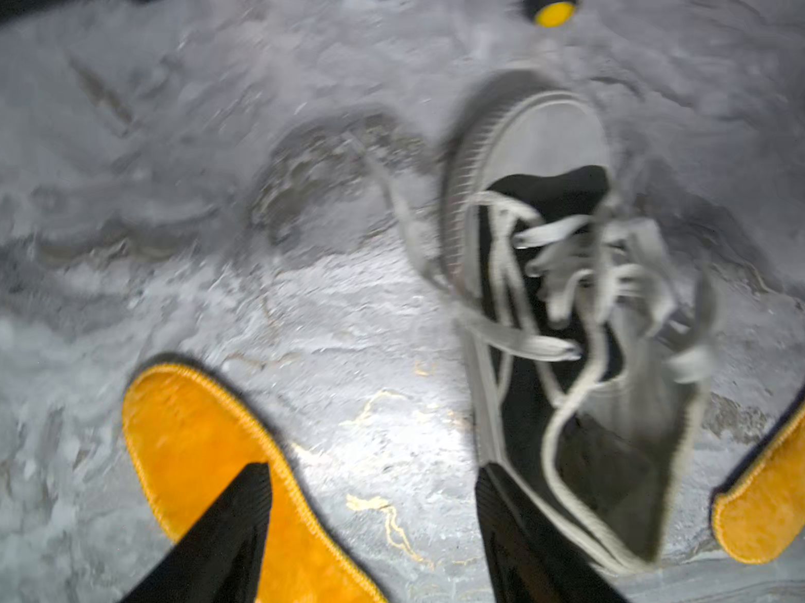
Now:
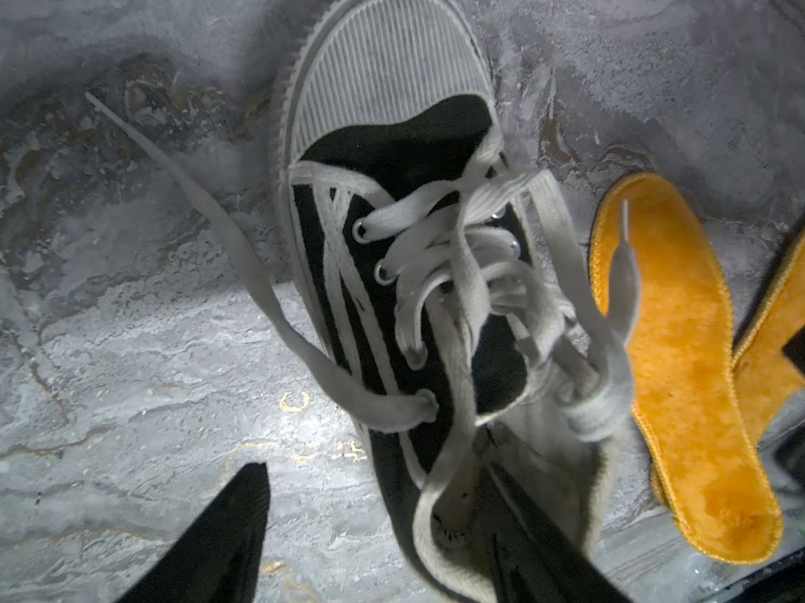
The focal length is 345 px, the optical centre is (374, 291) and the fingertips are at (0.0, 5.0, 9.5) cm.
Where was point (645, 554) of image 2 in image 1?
[701, 598]
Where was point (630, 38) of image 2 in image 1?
[708, 146]
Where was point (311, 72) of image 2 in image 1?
[502, 139]
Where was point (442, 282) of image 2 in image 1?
[585, 274]
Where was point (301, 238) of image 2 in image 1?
[476, 239]
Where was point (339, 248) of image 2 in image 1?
[504, 249]
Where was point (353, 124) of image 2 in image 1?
[521, 173]
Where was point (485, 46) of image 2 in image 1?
[607, 138]
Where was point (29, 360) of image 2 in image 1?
[263, 295]
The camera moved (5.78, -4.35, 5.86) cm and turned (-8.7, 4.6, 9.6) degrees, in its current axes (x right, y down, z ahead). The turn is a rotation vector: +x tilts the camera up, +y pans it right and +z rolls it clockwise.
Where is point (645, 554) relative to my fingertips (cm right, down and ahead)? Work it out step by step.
Match in image 1: (701, 598)
Lens distortion: small
With the camera's turn undone = (701, 598) rotated by (8.7, -4.6, -9.6) degrees = (659, 454)
Parallax in y = 454 − 554 = -100 px
Pixels from centre = 454 − 291 = 163 px
Depth = (focal length × move down − pixels from centre × move ahead) / parallax = (345 × (-4.35) − 163 × 5.86) / (-100) = (-1500.75 − 955.18) / (-100) = -2455.93 / (-100) = 24.6 cm
Right of the camera ≈ 19.4 cm
Down from the camera ≈ 17.7 cm
Offset = (right, down, depth) − fingertips = (19.4, 17.7, 24.6) − (0.0, 5.0, 9.5) = (19.4, 12.7, 15.1) cm
Would the fingertips close on that exact spot? no
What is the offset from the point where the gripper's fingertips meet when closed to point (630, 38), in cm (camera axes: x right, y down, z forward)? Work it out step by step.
Match in image 1: (708, 146)
Lens distortion: small
With the camera's turn undone = (708, 146) rotated by (8.7, -4.6, -9.6) degrees = (652, 39)
Parallax in x = 652 − 630 = 22 px
Pixels from centre = 652 − 374 = 278 px
Depth = (focal length × move right − pixels from centre × move ahead) / parallax = (345 × 5.78 − 278 × 5.86) / 22 = (1994.1 − 1629.08) / 22 = 365.02 / 22 = 16.6 cm
Right of the camera ≈ 12.3 cm
Down from the camera ≈ -11.4 cm
Offset = (right, down, depth) − fingertips = (12.3, -11.4, 16.6) − (0.0, 5.0, 9.5) = (12.3, -16.4, 7.1) cm
Would the fingertips close on that exact spot? no
